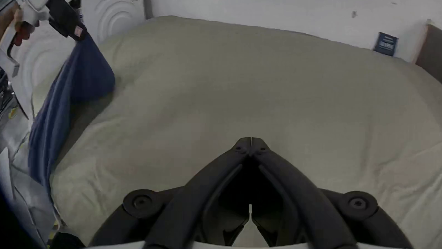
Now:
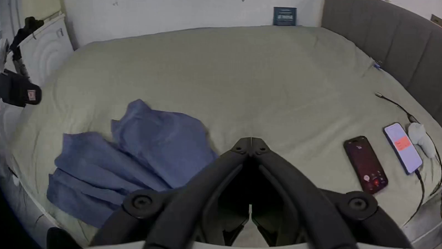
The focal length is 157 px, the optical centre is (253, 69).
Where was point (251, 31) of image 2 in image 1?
[359, 53]
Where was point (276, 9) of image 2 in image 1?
[380, 34]
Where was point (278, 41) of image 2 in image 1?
[390, 72]
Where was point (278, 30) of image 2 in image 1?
[382, 58]
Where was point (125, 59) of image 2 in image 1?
[223, 46]
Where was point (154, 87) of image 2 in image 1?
[281, 96]
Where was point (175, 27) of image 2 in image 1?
[273, 25]
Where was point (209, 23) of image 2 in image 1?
[312, 31]
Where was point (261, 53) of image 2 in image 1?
[382, 82]
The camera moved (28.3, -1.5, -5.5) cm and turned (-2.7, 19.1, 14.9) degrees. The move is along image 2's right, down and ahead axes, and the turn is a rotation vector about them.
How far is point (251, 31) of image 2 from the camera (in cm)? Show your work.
Same point in image 1: (359, 53)
Lens distortion: too large to triangulate
Depth by eye ~ 93.6 cm
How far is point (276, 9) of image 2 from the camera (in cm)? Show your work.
Same point in image 1: (380, 34)
Lens distortion: too large to triangulate
Depth by eye ~ 107.3 cm
